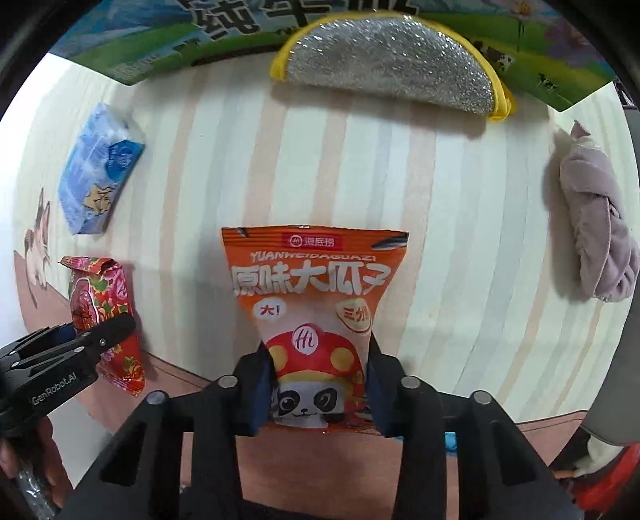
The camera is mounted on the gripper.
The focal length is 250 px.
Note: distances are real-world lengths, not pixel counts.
Question: Point (x=483, y=284) to point (x=331, y=199), how far?
Answer: 0.09 m.

Question: Point (x=468, y=117) to point (x=297, y=351), how far?
Answer: 0.15 m.

Question: Point (x=439, y=126) to point (x=371, y=479), how far?
Answer: 0.25 m.

Question: Is point (x=442, y=212) or point (x=371, y=479) the nearer one?
Answer: Point (x=442, y=212).

Question: Give me the depth of point (x=331, y=199).
Answer: 0.12 m.

Question: Taking 0.07 m as the threshold, is point (x=483, y=284) beyond it from the camera? Reply YES or NO.
Answer: YES.

